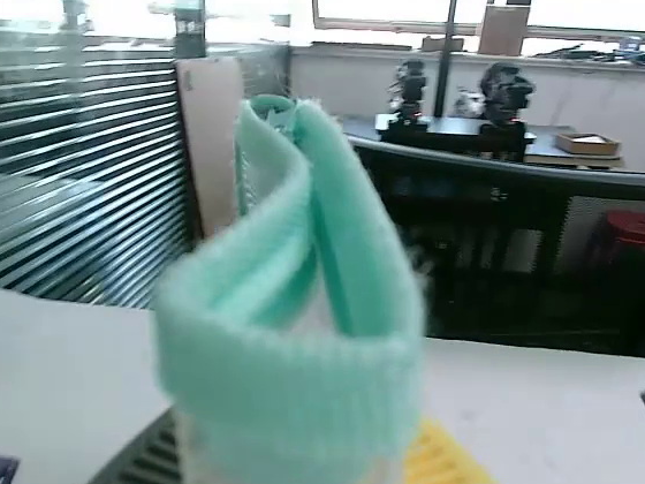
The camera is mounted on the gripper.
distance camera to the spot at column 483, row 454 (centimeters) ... 40.5
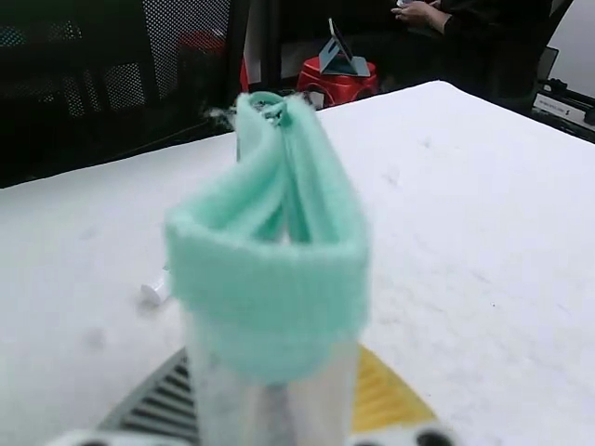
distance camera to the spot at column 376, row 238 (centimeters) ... 39.1
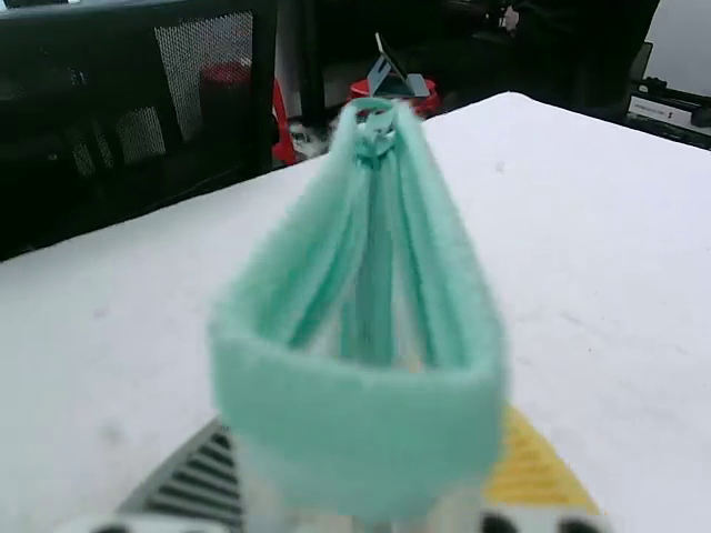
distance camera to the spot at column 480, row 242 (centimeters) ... 43.2
